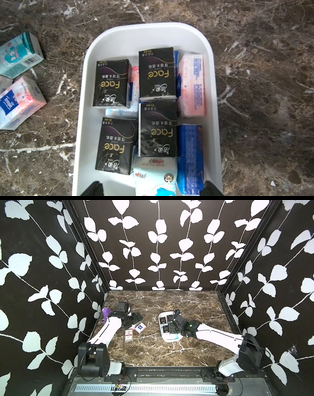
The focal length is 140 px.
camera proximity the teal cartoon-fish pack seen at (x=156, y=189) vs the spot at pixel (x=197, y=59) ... The teal cartoon-fish pack seen at (x=156, y=189)
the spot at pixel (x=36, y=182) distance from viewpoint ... 8.2 inches
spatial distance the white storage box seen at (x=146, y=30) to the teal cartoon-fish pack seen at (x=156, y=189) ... 7.4 inches
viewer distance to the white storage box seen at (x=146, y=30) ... 7.4 inches
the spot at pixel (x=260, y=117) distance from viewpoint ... 8.4 inches
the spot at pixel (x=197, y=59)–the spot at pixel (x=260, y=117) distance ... 5.3 inches
